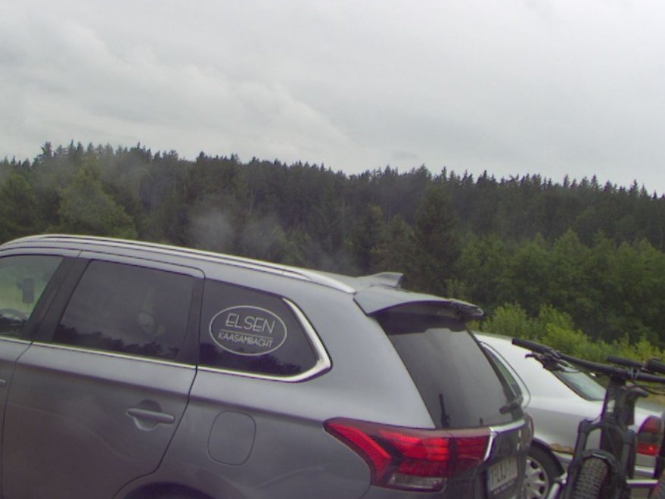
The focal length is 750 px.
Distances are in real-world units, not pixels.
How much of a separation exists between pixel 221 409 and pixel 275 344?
1.02ft

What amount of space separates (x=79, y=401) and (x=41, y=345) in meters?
0.47

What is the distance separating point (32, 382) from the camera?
326 centimetres

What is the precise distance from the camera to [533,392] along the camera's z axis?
8.10 feet

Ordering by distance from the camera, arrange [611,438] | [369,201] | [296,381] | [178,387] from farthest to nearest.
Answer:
[369,201], [178,387], [296,381], [611,438]

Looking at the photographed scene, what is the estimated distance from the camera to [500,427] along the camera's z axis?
7.72 feet

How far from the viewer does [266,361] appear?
2768mm

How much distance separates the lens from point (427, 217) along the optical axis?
177 ft

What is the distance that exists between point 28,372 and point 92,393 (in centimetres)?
44

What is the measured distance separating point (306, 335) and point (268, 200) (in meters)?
57.9

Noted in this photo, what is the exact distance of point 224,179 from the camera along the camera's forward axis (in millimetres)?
61607

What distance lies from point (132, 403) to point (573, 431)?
1645 millimetres

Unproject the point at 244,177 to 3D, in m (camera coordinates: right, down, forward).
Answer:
(-6.66, -5.18, 55.71)

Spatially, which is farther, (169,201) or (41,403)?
(169,201)

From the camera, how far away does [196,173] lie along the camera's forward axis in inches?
2657

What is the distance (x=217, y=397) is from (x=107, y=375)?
0.65m

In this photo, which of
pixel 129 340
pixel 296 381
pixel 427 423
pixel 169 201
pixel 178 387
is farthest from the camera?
pixel 169 201

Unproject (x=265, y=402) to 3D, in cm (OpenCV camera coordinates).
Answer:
(-25, 55, 276)

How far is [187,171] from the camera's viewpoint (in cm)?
6640

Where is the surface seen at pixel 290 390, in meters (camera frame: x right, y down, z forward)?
(-0.16, 0.50, 2.76)

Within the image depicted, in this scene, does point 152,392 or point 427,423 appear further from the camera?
point 152,392

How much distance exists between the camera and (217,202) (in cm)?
6165

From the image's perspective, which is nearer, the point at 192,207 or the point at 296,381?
the point at 296,381
